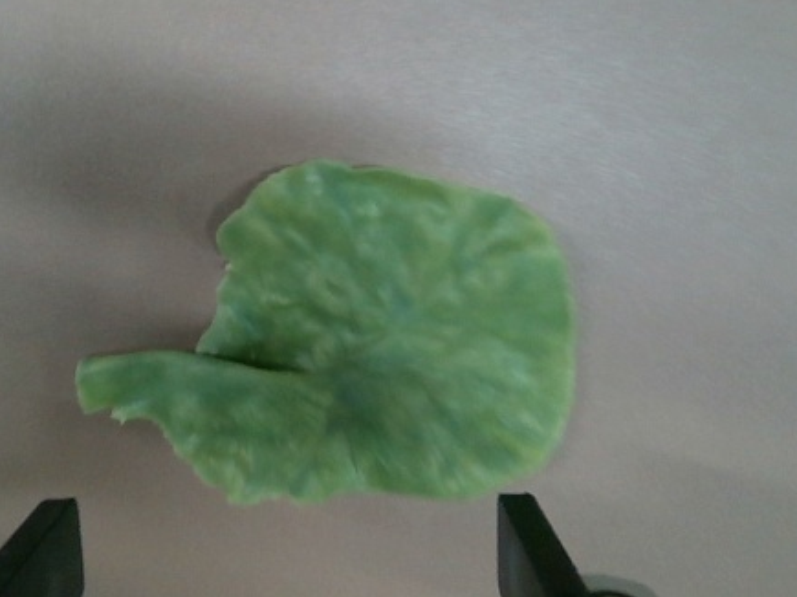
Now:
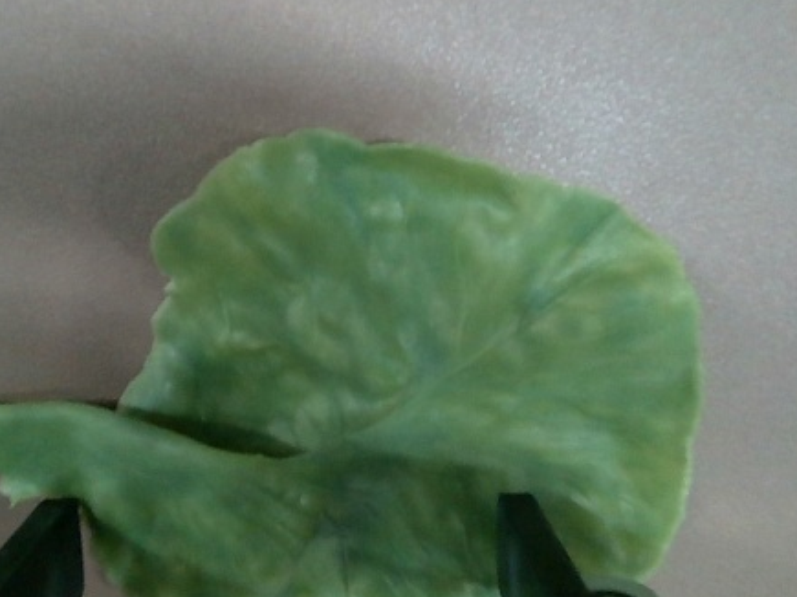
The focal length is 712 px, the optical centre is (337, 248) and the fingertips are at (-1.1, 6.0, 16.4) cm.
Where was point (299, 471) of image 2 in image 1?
[318, 382]
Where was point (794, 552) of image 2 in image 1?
[656, 429]
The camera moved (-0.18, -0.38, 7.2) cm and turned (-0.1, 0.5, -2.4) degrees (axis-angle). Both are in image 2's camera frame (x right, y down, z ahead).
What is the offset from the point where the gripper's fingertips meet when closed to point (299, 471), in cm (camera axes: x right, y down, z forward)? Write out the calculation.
In image 1: (318, 382)
Lens distortion: small
With the camera's turn undone = (318, 382) rotated by (0.1, -0.5, 2.4) degrees = (306, 380)
Shift in y = 380 - 471 = -91 px
Pixels from centre = 380 - 248 = 132 px
Depth = (focal length * move down - pixels from centre * move ahead) / shift = (712 * (-0.38) - 132 * 7.2) / (-91) = (-270.56 - 950.4) / (-91) = -1220.96 / (-91) = 13.4 cm
Right of the camera = (x - centre x) * depth / focal length = (299 - 337) * 13.4 / 712 = -0.7 cm
Down from the camera = (y - centre y) * depth / focal length = (471 - 248) * 13.4 / 712 = 4.2 cm
Offset = (right, down, depth) - fingertips = (-0.7, 4.2, 13.4) - (-1.1, 6.0, 16.4) = (0.4, -1.8, -3.0) cm
Is that point where the fingertips would close? no
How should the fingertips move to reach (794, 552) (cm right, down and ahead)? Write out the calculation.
In image 1: (656, 429)
Lens distortion: small
With the camera's turn undone = (656, 429) rotated by (0.1, -0.5, 2.4) degrees = (641, 440)
Shift in x = 641 - 794 = -153 px
Pixels from centre = 641 - 337 = 304 px
Depth = (focal length * move right - pixels from centre * move ahead) / shift = (712 * (-0.18) - 304 * 7.2) / (-153) = (-128.16 - 2188.8) / (-153) = -2316.96 / (-153) = 15.1 cm
Right of the camera: about 9.8 cm
Down from the camera: about 6.6 cm
Offset = (right, down, depth) - fingertips = (9.8, 6.6, 15.1) - (-1.1, 6.0, 16.4) = (10.9, 0.6, -1.3) cm
Is that point where the fingertips would close? no
